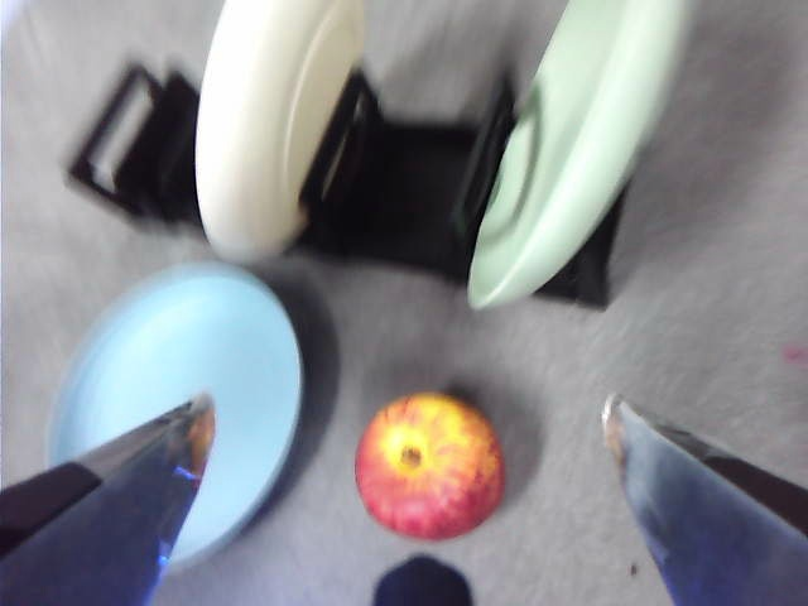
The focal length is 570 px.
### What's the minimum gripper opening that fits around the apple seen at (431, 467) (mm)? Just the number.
71

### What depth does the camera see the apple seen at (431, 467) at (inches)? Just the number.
10.4

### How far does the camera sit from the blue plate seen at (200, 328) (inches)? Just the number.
16.6

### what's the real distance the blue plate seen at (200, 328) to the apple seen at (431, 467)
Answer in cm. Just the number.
23.7

